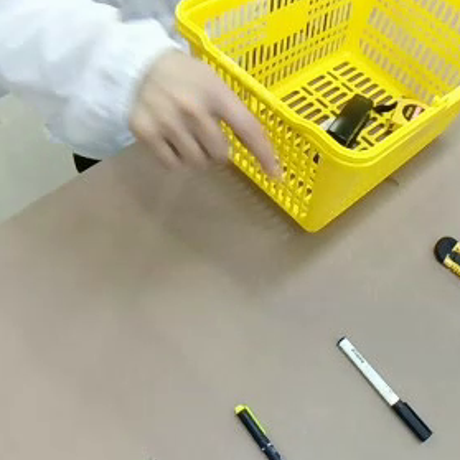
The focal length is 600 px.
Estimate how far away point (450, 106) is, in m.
0.559
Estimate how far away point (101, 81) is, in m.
0.474
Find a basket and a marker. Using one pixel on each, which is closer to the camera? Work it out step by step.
Basket: pixel (365, 18), depth: about 77.1 cm
Marker: pixel (398, 406), depth: about 59.3 cm
Depths: 59.3 < 77.1
Closer to the camera: marker
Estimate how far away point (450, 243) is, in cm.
69.4
